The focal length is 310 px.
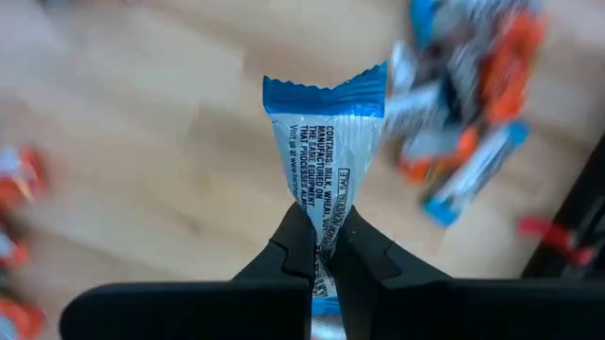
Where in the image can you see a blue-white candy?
(326, 160)

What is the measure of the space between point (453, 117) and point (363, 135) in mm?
171

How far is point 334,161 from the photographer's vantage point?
0.263 feet

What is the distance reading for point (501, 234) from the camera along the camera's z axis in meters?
0.259

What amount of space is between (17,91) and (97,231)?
0.114m

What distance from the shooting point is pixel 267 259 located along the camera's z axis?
0.221ft

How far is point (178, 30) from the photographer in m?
0.211

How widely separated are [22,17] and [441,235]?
346mm

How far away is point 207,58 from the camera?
8.52 inches

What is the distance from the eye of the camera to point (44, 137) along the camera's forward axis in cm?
22.1

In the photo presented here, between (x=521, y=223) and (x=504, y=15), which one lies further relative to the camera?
(x=521, y=223)

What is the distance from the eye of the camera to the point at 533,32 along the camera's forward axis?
208mm

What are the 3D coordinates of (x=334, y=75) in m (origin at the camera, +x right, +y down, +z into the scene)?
(0.023, -0.069, 0.224)

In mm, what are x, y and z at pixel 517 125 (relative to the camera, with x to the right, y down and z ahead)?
(163, -34, 232)

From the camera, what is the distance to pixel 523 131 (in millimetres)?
234

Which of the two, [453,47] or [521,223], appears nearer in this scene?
[453,47]

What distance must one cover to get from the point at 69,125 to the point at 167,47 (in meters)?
0.092

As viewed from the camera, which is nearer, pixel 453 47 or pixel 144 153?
pixel 453 47
